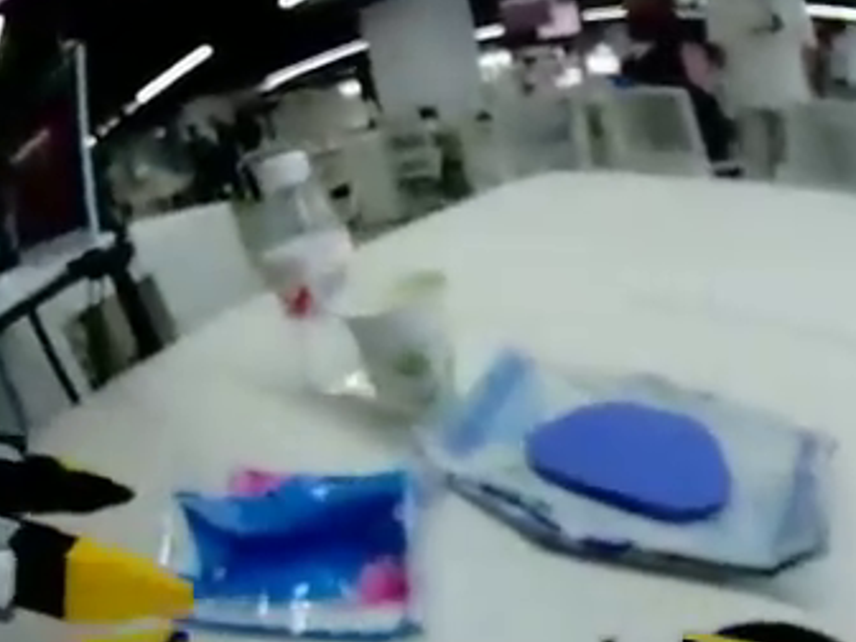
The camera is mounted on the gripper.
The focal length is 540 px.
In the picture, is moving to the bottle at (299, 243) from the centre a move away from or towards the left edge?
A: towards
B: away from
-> A
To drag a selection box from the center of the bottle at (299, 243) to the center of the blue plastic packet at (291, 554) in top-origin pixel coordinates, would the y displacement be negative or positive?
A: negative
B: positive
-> B
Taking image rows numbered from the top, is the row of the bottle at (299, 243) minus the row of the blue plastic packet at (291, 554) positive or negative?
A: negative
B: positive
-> A
